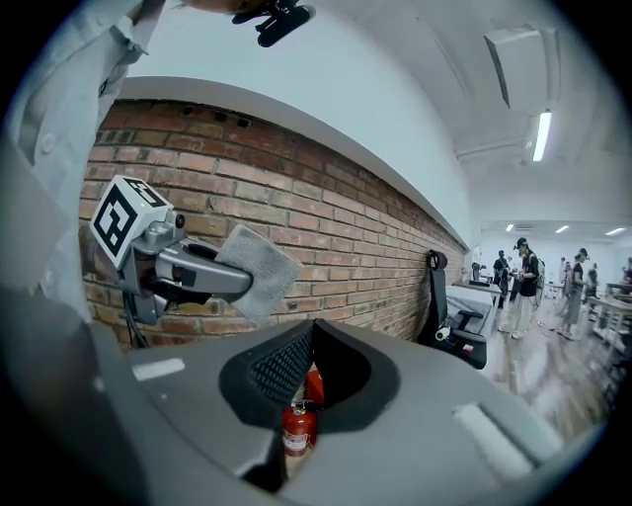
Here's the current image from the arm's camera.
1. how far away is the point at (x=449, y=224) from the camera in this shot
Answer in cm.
115.8 centimetres.
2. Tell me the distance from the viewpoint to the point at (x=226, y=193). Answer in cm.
37.8 centimetres.
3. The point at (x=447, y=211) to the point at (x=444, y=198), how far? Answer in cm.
14.3 centimetres.
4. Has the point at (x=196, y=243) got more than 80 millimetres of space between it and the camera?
Yes.
